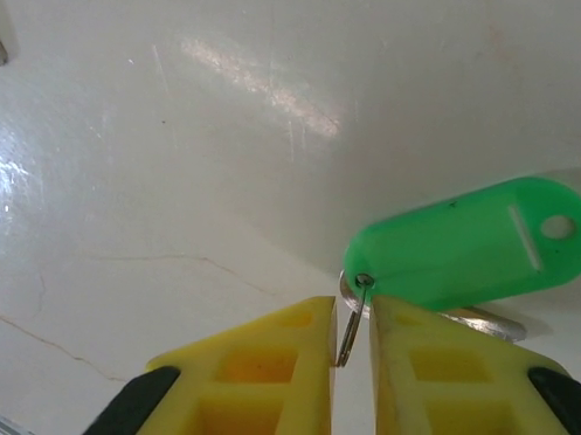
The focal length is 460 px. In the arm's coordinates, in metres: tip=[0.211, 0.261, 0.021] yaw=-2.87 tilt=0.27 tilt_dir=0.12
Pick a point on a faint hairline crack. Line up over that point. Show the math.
Faint hairline crack: pixel (23, 330)
Where the gripper would land: (361, 299)
Gap right in the image ~ -0.117 m
Gap up in the image ~ -0.047 m
Image right, in the arm's axes = (cos(yaw), sin(yaw)) = (cos(-2.87), sin(-2.87)) = (-0.963, -0.268)
Image up, in the arm's axes = (-sin(yaw), cos(yaw)) = (0.268, -0.963)
Move = gap right * image right + gap up * image up = -0.117 * (-0.963, -0.268) + (-0.047) * (0.268, -0.963) = (0.100, 0.077) m
Goal = tip + move = (0.211, 0.261) + (0.100, 0.077) = (0.311, 0.338) m
Length of the move = sqrt(0.100**2 + 0.077**2) = 0.126 m
Lined up before moving (within 0.02 m)? 0.126 >= 0.02, so no
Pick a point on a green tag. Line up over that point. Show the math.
Green tag: pixel (521, 235)
Where the gripper would land: (361, 299)
Gap right in the image ~ 0.029 m
Gap up in the image ~ 0.023 m
Image right, in the arm's axes = (cos(yaw), sin(yaw)) = (cos(-2.87), sin(-2.87)) = (-0.963, -0.268)
Image up, in the arm's axes = (-sin(yaw), cos(yaw)) = (0.268, -0.963)
Move = gap right * image right + gap up * image up = 0.029 * (-0.963, -0.268) + 0.023 * (0.268, -0.963) = (-0.022, -0.030) m
Goal = tip + move = (0.211, 0.261) + (-0.022, -0.030) = (0.189, 0.231) m
Length of the move = sqrt((-0.022)**2 + (-0.030)**2) = 0.037 m
Lined up before moving (within 0.02 m)? 0.037 >= 0.02, so no
